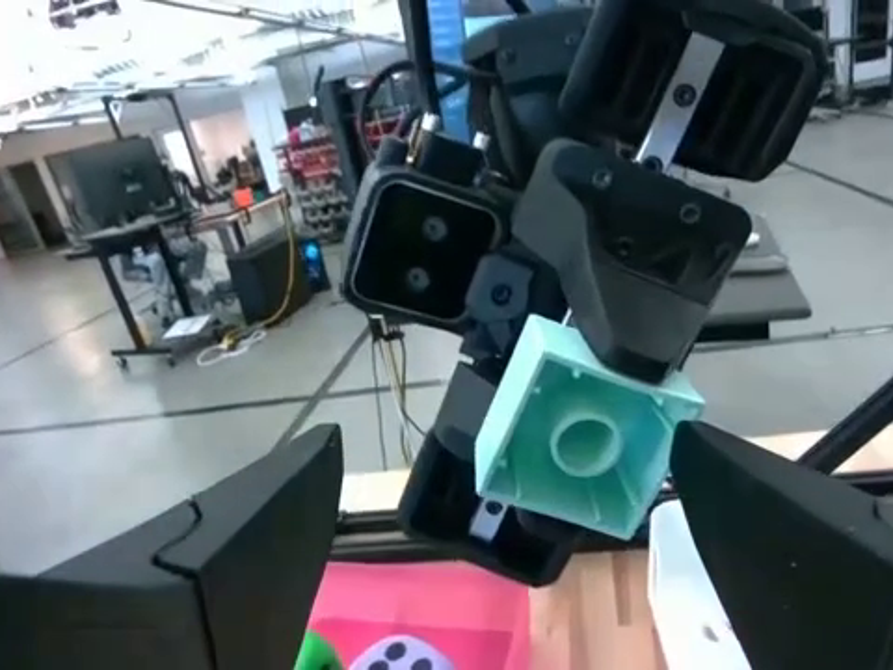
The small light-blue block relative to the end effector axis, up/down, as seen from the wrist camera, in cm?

Up 0.5 cm.

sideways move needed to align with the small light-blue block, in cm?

Right 1.1 cm.

